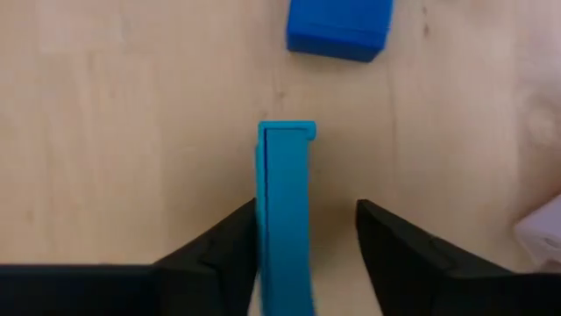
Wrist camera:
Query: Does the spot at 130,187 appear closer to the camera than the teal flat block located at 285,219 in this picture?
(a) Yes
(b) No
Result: b
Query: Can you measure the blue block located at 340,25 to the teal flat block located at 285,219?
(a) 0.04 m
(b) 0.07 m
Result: b
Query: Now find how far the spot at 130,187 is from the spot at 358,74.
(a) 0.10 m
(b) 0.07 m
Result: a
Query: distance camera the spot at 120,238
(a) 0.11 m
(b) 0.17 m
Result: a
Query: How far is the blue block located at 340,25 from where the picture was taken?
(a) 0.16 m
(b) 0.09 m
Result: b
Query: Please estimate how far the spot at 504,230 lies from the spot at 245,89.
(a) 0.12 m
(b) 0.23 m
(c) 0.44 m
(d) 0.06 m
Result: a
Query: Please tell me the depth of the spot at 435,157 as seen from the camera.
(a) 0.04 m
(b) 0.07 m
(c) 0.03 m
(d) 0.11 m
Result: d
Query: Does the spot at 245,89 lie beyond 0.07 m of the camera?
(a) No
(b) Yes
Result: b
